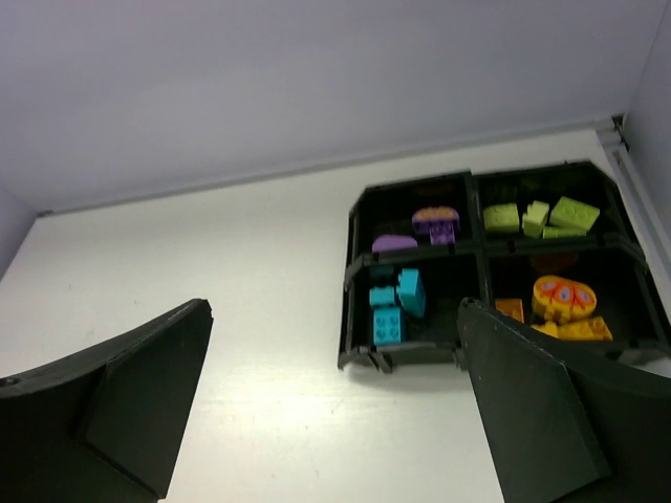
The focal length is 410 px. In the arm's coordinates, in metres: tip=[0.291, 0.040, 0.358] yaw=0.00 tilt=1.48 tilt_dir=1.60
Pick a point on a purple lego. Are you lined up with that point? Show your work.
Purple lego: at (438, 222)
Spot straight below the gripper: (427, 461)
Gap right in the image: about 0.053 m
Gap up in the image: about 0.284 m
Image right, in the arm's axes = (cos(yaw), sin(yaw)) = (cos(0.00), sin(0.00)) = (1.000, 0.000)
Image up, in the arm's axes = (-sin(yaw), cos(yaw)) = (0.000, 1.000)
Move = gap right * image right + gap up * image up = 0.053 * (1.000, 0.000) + 0.284 * (0.000, 1.000) = (0.053, 0.284) m
New position = tip + move = (0.291, 0.040) + (0.053, 0.284) = (0.344, 0.324) m
Distance to move = sqrt(0.053^2 + 0.284^2) = 0.289 m
Lined up (within 0.02 m)? 0.289 >= 0.02, so no
